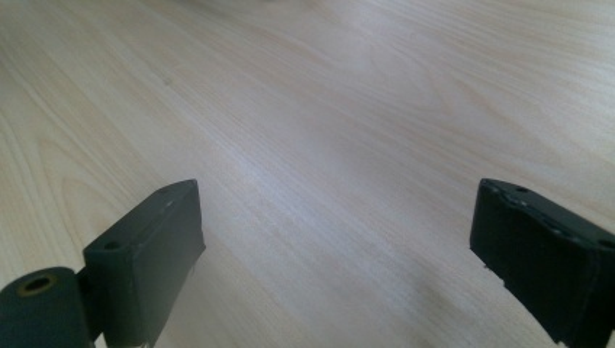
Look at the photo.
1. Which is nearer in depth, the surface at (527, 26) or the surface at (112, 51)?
The surface at (527, 26), by the look of it.
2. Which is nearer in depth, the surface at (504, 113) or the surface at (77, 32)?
The surface at (504, 113), by the look of it.
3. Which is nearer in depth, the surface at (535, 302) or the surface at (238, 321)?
The surface at (535, 302), by the look of it.
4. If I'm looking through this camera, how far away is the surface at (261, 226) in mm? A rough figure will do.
The camera is 147mm from the surface at (261, 226).
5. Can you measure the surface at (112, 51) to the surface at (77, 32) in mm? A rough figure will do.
I get 47mm.
